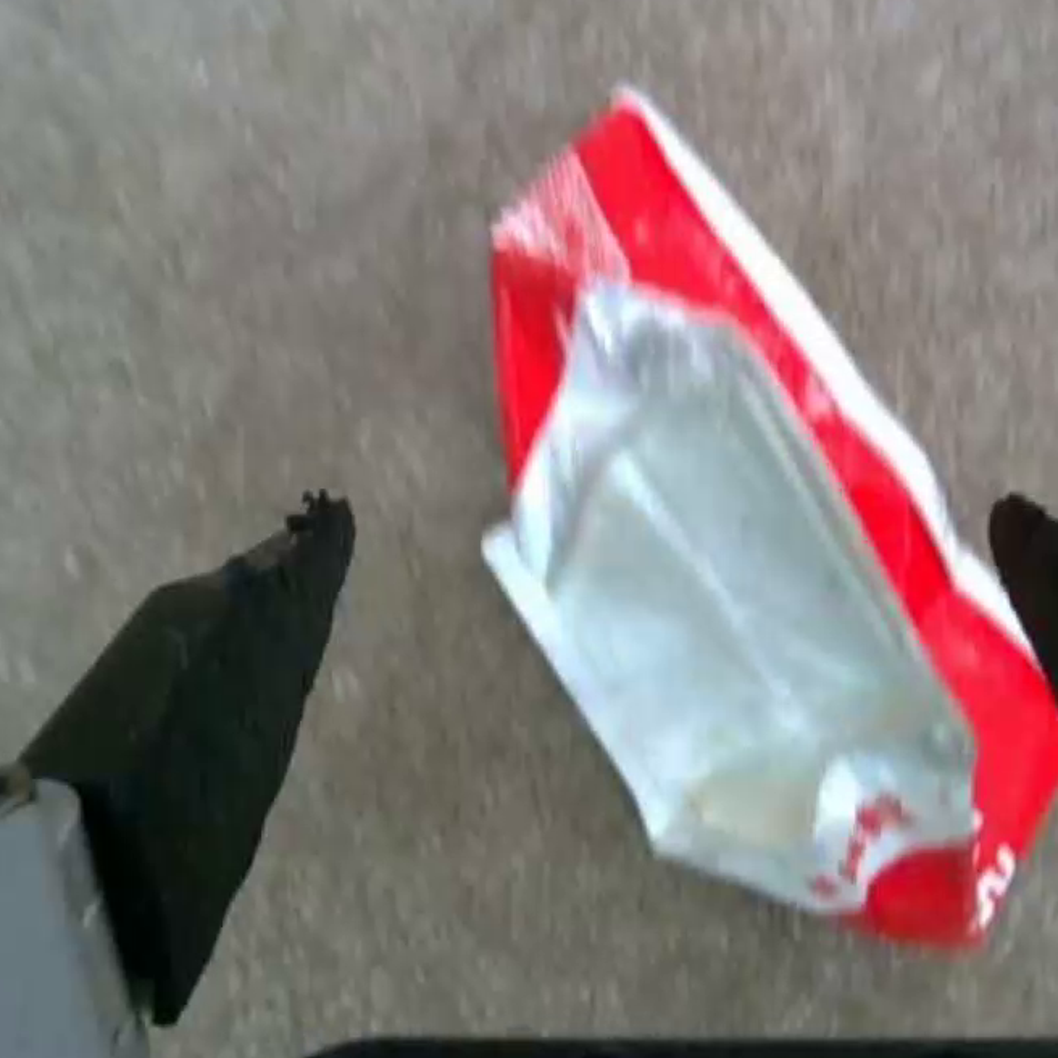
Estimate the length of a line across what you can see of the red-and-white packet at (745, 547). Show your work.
Physical span ≈ 9.1 cm
Edges: (551, 660), (918, 447)
Span in pixels = sqrt((918 - 551)^2 + (660 - 447)^2) = 424 px
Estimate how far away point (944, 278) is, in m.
0.211
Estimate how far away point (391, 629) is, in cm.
16.8
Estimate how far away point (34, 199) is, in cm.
16.7
